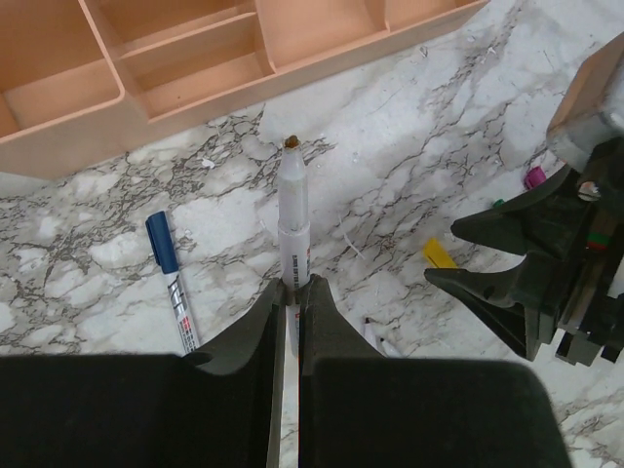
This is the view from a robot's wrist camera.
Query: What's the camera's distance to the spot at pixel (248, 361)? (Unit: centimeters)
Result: About 7.0cm.
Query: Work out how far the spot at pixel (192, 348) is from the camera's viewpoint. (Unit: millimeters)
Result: About 261mm.
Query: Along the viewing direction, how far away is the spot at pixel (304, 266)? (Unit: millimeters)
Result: About 125mm.
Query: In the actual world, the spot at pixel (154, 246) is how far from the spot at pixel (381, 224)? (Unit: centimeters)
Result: About 16.3cm.
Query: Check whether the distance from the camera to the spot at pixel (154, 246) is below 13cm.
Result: No.
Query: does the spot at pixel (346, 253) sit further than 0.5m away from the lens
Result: No.
